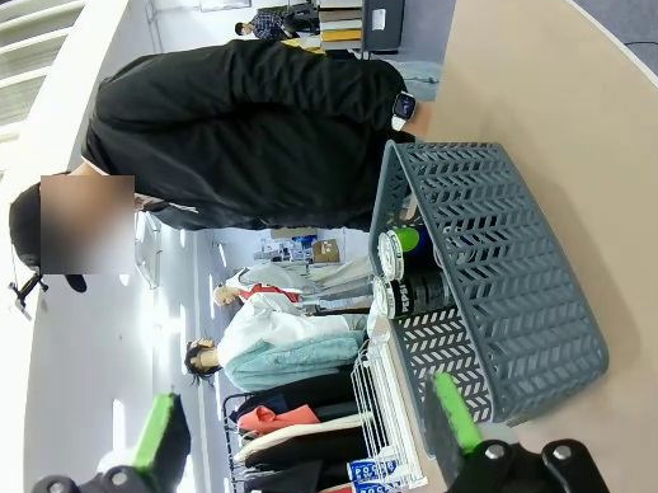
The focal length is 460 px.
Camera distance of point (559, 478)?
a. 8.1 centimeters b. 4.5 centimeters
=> a
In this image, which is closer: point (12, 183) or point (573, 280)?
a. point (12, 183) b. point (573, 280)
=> b
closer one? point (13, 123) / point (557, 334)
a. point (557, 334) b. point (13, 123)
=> a
